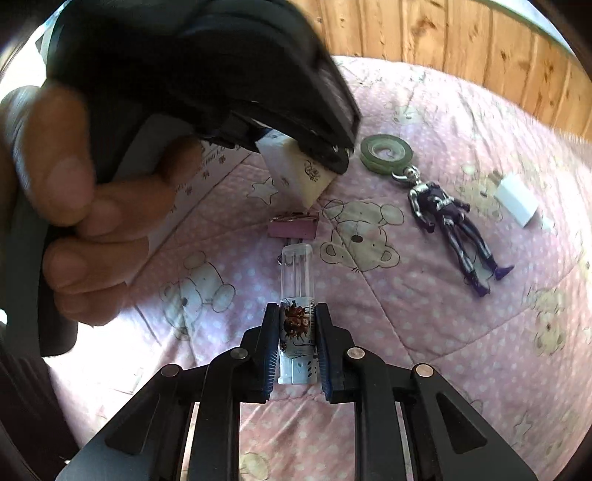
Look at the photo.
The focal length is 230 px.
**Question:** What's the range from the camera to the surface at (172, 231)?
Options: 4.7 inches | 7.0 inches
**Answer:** 7.0 inches

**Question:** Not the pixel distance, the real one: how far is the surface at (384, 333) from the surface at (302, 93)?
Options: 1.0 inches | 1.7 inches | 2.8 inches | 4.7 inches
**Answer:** 4.7 inches

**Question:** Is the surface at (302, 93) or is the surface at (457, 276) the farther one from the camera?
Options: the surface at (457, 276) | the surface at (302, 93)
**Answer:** the surface at (457, 276)

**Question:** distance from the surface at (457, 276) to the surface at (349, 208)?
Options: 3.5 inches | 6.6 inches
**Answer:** 3.5 inches

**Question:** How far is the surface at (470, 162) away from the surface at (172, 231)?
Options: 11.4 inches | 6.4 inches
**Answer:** 11.4 inches

